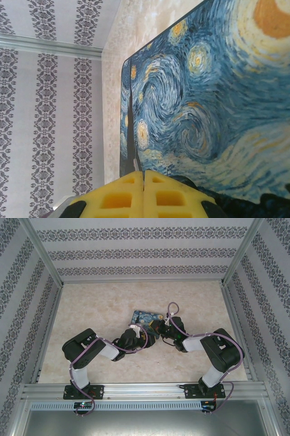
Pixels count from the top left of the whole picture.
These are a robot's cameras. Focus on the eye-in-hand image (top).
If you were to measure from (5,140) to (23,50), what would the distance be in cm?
34.1

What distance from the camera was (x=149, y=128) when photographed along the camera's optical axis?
131 millimetres

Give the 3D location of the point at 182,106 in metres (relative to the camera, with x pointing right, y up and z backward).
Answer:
(0.020, 0.001, -0.097)

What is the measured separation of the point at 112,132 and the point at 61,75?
359 mm

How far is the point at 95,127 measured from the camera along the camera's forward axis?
0.736m

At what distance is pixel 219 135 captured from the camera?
0.244 feet

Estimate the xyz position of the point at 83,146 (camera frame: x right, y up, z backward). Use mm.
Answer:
(-238, -145, -702)

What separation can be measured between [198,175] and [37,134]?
70.3 centimetres

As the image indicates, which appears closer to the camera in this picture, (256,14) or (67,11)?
(256,14)

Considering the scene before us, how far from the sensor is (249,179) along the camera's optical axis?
0.205 feet

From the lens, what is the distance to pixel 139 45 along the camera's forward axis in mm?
354

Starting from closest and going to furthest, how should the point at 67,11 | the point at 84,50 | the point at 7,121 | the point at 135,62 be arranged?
the point at 135,62 < the point at 67,11 < the point at 7,121 < the point at 84,50

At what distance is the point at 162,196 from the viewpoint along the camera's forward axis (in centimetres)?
7.1

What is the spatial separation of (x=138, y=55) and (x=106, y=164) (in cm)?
53.5

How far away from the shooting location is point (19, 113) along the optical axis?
0.641 m

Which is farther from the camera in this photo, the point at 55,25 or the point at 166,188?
the point at 55,25

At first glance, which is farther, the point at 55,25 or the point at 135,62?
the point at 55,25

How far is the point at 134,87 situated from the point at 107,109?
1.562 ft

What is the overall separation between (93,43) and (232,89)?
761mm

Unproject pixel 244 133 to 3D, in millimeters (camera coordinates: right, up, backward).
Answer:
(35, -9, -65)

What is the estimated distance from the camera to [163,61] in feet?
0.379

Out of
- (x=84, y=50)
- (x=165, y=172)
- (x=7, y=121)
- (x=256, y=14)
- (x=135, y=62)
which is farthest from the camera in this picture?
(x=84, y=50)

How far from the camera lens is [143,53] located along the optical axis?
143mm
